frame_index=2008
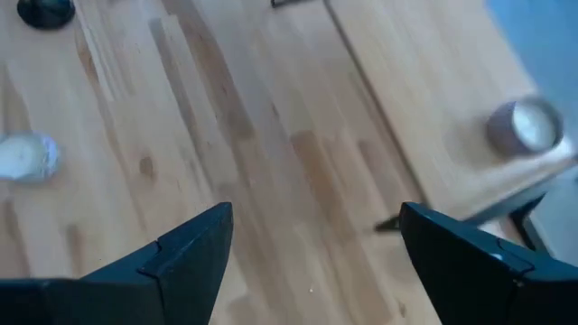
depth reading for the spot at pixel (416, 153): 296 mm.
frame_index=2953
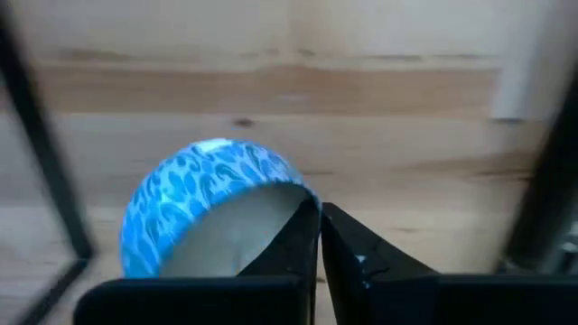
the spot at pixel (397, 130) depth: 119 mm.
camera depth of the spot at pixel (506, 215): 139 mm.
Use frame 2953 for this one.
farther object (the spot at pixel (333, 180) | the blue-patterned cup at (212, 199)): The spot at pixel (333, 180).
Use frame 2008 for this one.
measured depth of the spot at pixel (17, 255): 342 mm.
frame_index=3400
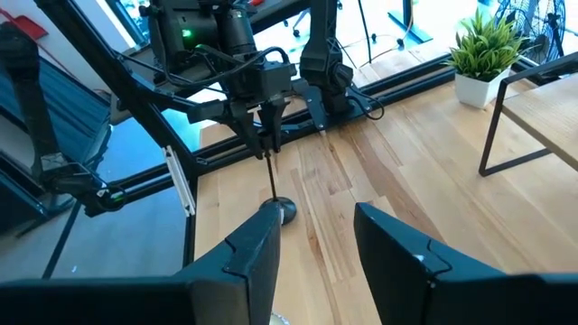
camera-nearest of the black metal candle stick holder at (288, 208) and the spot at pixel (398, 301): The spot at pixel (398, 301).
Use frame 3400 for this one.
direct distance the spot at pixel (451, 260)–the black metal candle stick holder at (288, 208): 460 mm.
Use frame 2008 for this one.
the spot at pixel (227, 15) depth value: 468 mm.
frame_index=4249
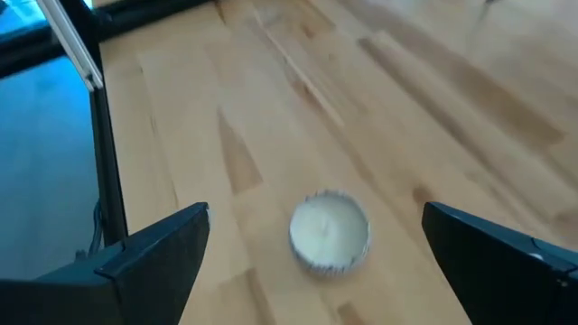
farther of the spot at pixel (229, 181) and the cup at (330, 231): The spot at pixel (229, 181).
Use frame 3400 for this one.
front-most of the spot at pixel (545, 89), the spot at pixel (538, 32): The spot at pixel (545, 89).
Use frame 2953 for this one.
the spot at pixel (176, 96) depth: 114 mm.
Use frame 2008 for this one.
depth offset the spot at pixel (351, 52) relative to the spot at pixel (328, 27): -176 mm.
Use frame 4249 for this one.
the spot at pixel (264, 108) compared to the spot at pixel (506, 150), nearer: The spot at pixel (506, 150).
